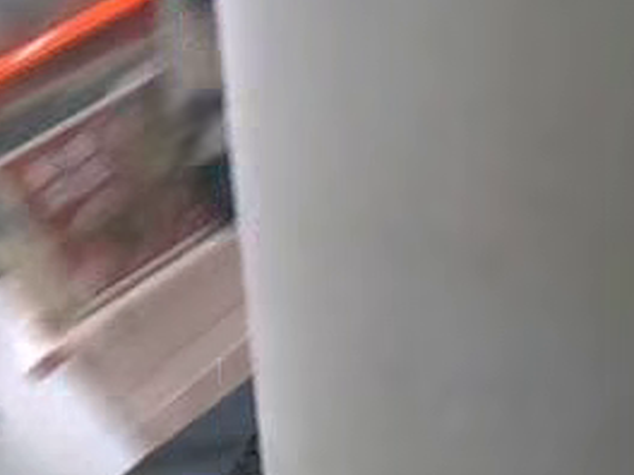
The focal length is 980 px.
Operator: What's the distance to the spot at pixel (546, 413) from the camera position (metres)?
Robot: 0.048 metres.
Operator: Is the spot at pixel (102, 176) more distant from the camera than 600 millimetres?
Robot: Yes.
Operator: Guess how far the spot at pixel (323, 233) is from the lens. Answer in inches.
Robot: 2.1 inches.
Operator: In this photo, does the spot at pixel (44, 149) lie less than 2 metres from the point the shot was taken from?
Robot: Yes.
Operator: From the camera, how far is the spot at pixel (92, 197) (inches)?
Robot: 43.7 inches.
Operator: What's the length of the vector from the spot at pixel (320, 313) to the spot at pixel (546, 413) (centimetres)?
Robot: 1.4 centimetres.
